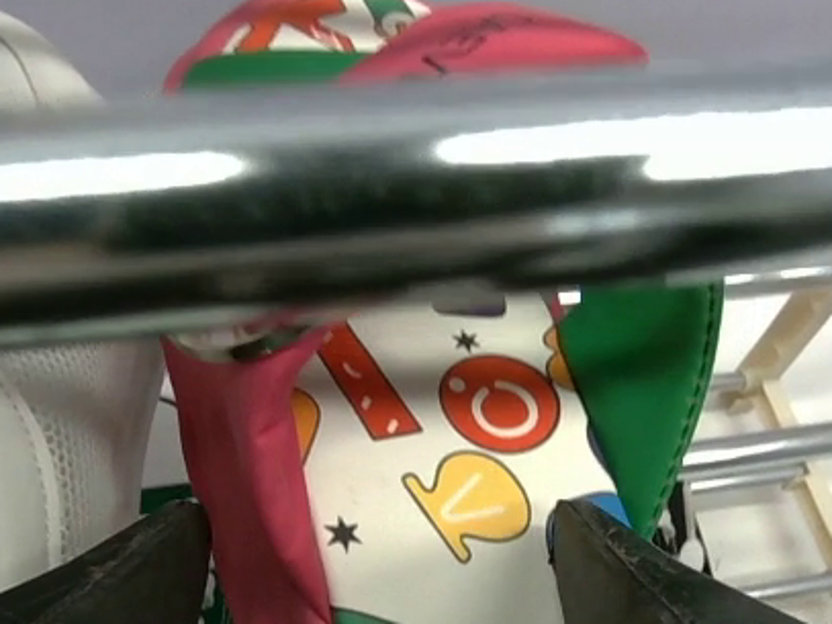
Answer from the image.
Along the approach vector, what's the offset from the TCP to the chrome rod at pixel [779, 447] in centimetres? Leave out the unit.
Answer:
5.0
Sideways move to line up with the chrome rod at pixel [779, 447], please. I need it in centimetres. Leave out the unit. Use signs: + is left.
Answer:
-10.6
